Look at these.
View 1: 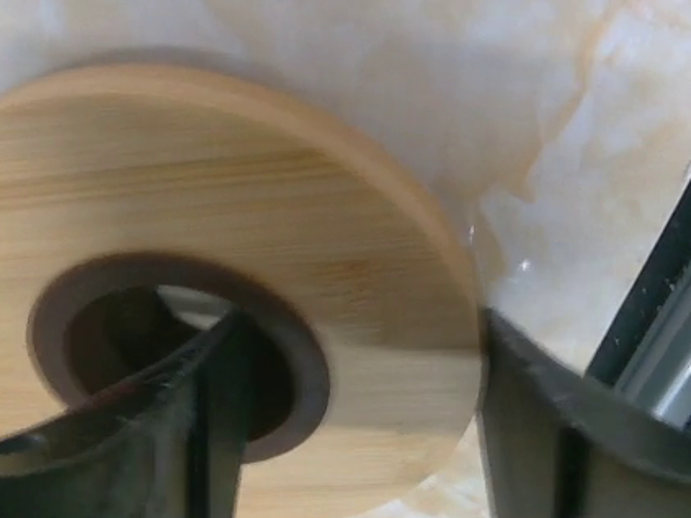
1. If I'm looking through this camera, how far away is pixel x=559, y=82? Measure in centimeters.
It's about 11.2 cm away.
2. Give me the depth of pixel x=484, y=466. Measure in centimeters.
Maybe 18.3 cm.
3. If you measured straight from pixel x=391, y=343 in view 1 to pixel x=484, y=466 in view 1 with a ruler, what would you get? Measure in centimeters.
Straight line: 8.4 cm.
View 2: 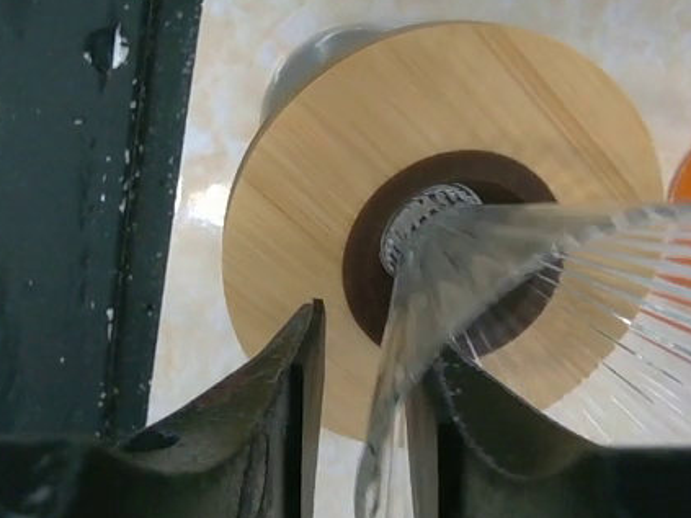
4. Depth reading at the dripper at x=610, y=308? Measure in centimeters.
Somewhere near 18.1 cm.
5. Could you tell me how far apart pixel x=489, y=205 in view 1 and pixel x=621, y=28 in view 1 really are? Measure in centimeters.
Best guess: 4.1 cm.
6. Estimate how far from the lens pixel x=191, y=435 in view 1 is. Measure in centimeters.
9.7 cm.
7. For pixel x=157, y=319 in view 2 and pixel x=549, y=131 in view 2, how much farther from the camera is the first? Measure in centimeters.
It's 16.1 cm farther away.
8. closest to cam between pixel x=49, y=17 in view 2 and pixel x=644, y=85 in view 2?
That's pixel x=49, y=17 in view 2.
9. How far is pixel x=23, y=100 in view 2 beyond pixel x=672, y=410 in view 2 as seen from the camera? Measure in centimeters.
It's 7.4 cm farther away.
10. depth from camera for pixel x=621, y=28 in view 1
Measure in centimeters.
Around 10.5 cm.
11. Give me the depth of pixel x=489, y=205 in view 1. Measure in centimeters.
It's about 12.9 cm away.
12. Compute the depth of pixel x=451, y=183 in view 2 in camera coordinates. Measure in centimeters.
Roughly 15.7 cm from the viewpoint.
